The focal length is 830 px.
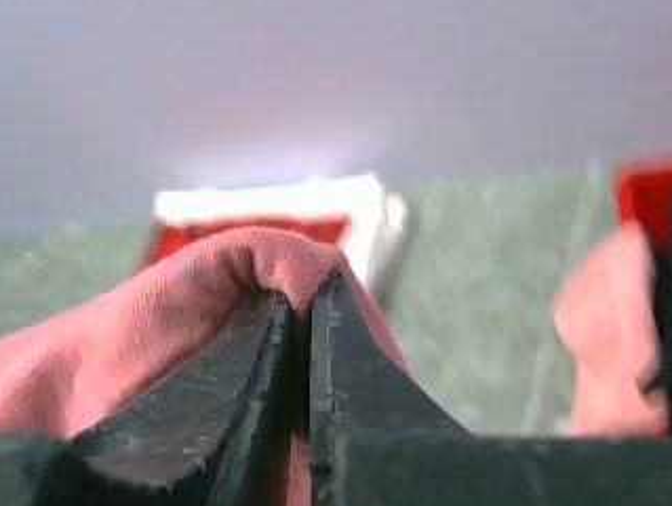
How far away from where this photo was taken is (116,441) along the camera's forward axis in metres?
0.07

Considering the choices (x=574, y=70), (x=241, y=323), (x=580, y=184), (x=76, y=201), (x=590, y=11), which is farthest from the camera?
(x=76, y=201)

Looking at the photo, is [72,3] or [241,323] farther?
[72,3]

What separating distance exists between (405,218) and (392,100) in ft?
0.41

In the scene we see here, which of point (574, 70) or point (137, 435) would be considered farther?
point (574, 70)

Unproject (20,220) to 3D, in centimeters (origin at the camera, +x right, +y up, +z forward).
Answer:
(-38.3, 4.0, 100.1)

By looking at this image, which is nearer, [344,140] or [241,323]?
[241,323]

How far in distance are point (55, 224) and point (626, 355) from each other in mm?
701

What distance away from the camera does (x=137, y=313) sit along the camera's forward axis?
138mm

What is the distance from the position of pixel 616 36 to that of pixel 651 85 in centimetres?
6.4

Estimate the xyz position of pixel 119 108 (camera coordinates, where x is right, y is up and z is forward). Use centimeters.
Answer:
(-21.6, 14.4, 81.6)

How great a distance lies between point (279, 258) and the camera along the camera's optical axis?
5.19 inches

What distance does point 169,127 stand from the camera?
827mm

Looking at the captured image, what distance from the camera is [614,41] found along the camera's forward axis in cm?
66.9

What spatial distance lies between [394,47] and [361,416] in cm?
65.2

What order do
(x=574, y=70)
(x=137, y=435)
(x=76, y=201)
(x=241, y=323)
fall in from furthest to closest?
(x=76, y=201), (x=574, y=70), (x=241, y=323), (x=137, y=435)

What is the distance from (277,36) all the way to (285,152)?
0.496ft

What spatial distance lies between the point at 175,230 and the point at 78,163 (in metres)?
0.13

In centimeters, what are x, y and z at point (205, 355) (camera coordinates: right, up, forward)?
(-1.6, -1.2, 10.3)

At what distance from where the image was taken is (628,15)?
2.117ft

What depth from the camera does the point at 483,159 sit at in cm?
80.3

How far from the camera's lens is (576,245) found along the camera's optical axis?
732 millimetres

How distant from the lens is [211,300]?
0.13 m
